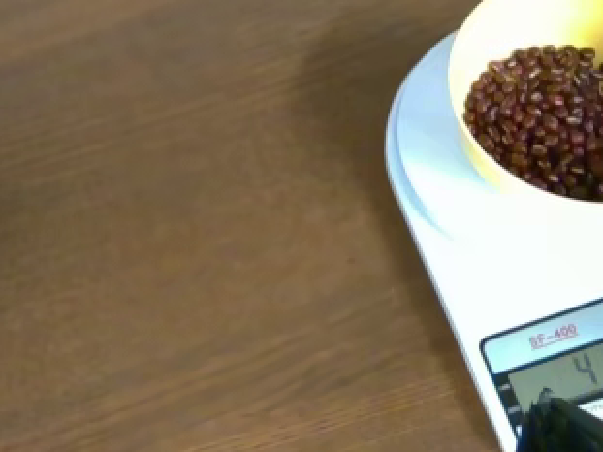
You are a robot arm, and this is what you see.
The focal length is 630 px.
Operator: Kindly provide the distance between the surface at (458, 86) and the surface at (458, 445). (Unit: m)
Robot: ~0.173 meters
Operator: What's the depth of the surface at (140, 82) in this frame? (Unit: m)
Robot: ~0.404 meters
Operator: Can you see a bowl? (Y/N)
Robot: Y
